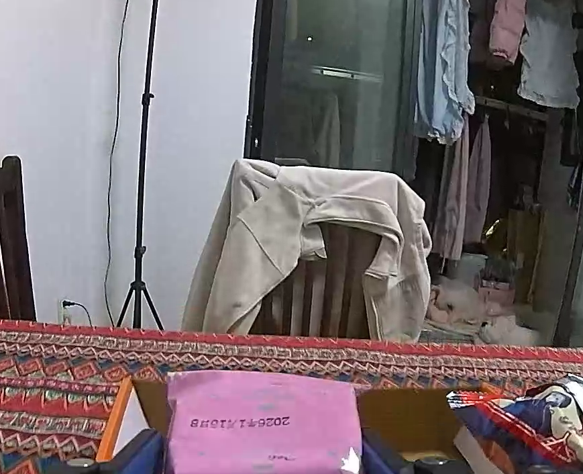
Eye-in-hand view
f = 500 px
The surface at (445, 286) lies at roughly 355.6 centimeters from the camera.
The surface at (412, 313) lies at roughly 127.8 centimeters from the camera.
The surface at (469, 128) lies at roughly 322.9 centimeters from the camera.
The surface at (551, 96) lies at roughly 284.7 centimeters from the camera.
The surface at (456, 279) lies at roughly 364.9 centimeters from the camera.
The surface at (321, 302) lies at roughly 128.9 centimeters from the camera.
